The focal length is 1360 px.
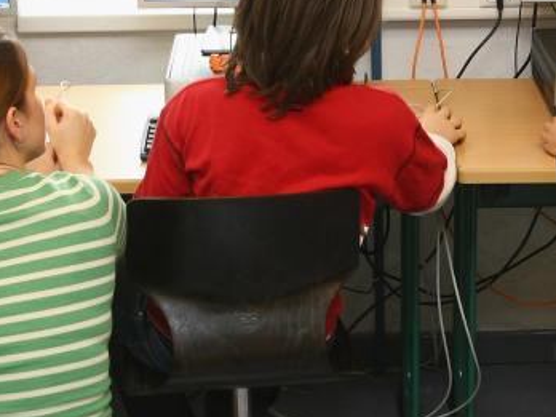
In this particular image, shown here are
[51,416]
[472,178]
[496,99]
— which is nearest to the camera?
[51,416]

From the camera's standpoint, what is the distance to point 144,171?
219 cm

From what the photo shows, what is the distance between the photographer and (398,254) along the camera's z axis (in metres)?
3.08

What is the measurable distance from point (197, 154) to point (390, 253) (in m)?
1.23

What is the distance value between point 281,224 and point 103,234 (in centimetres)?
24

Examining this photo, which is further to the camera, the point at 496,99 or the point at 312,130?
the point at 496,99

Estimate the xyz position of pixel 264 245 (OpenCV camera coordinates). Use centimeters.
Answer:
(-2, 5, 184)

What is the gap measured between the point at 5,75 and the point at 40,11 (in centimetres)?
127

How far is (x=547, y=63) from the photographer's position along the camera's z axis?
2609mm

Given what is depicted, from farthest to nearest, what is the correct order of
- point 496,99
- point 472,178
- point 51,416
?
point 496,99
point 472,178
point 51,416

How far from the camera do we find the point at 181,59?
2533 millimetres

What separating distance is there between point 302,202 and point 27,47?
1.32m

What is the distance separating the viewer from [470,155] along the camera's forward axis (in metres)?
2.30

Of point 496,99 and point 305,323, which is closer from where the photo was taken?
point 305,323

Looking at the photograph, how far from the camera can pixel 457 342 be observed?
2703mm

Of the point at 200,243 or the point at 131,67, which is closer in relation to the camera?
the point at 200,243

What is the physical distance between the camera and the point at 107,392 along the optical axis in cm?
182

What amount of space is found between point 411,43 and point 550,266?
0.61 meters

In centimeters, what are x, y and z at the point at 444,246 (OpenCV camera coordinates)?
(37, 9, 301)

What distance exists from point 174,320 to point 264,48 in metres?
0.40

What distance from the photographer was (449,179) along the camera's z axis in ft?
6.93

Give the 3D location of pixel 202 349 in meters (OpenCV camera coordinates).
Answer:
(-0.11, 0.20, 1.92)

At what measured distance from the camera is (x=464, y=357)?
270cm
